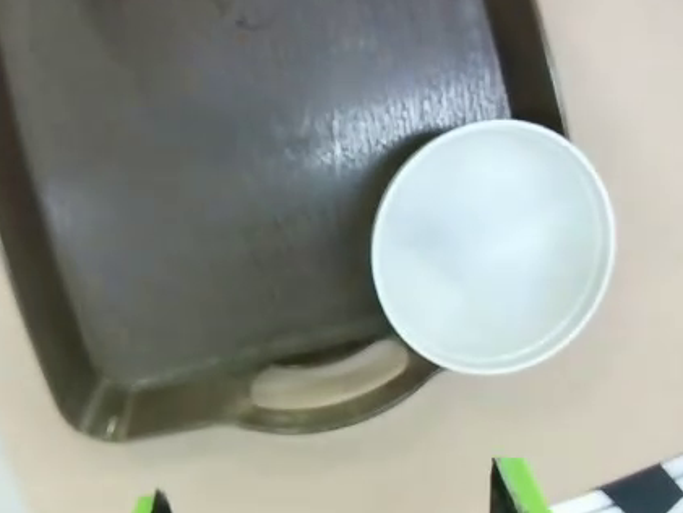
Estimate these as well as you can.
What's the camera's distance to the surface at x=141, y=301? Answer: 11.7 in
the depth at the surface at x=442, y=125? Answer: 11.3 in
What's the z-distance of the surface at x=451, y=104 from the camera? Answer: 11.2 in
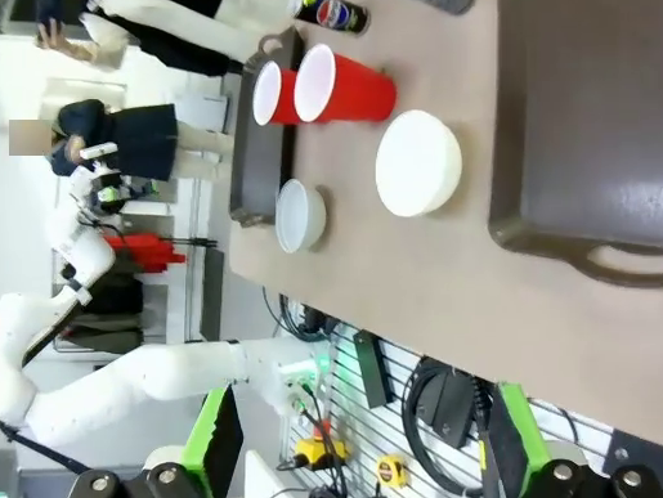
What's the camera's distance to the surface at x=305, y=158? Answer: 31.5 in
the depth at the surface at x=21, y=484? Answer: 126.7 in
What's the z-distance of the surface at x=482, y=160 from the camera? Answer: 18.1 in
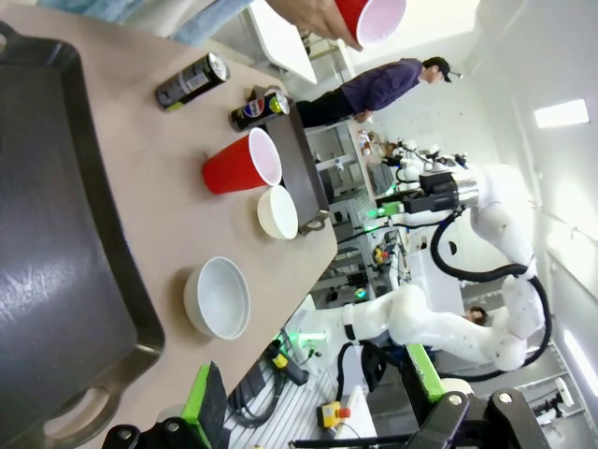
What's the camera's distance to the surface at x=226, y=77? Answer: 17.6 in
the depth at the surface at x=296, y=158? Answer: 35.1 in
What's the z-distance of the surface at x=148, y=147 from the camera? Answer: 16.3 in
